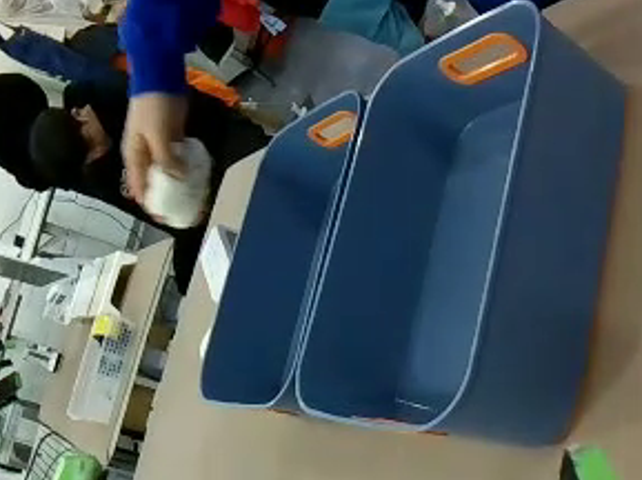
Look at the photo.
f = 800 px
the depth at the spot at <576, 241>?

around 46.1 centimeters

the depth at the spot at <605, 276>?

around 47.5 centimeters

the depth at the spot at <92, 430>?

around 201.9 centimeters

